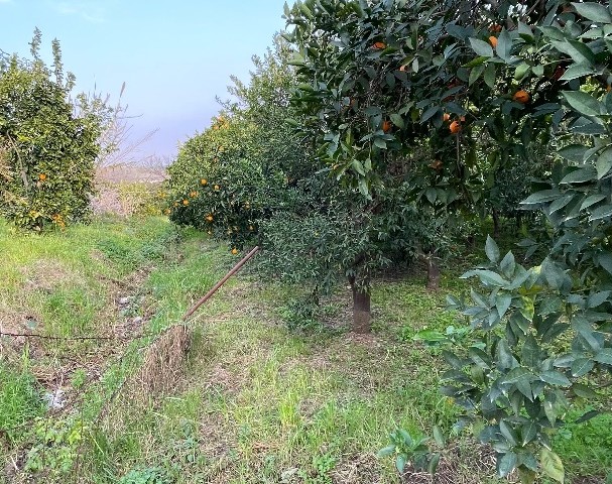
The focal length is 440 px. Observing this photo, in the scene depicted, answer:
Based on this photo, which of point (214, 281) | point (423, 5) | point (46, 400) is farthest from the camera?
point (214, 281)

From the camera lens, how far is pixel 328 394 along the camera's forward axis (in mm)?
2764

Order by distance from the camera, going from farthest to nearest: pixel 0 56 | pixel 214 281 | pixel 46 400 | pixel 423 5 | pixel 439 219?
pixel 0 56 > pixel 214 281 > pixel 46 400 > pixel 439 219 > pixel 423 5

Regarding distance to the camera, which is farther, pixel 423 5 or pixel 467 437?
pixel 467 437

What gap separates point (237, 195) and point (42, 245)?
8.92 feet

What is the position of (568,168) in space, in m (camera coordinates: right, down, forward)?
(0.57, -0.16, 0.96)

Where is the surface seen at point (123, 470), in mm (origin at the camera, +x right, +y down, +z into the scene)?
(-925, 1157, 2236)

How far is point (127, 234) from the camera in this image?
887 cm

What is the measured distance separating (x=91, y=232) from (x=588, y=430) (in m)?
7.45

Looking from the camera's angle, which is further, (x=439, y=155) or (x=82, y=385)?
(x=82, y=385)

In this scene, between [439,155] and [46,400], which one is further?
[46,400]

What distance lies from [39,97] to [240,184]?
11.9 feet

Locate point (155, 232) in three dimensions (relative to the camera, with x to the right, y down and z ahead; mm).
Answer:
(-3319, -212, 9750)

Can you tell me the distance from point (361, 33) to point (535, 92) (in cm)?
65

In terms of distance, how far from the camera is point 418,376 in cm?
300

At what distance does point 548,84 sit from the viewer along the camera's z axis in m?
1.47

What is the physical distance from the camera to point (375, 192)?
131 inches

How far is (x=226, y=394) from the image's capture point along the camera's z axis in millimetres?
2840

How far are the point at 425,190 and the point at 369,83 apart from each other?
0.46 m

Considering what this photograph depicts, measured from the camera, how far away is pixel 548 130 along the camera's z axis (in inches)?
65.5

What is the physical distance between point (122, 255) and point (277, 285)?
119 inches

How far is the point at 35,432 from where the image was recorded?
8.37 ft

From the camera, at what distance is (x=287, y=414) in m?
2.46
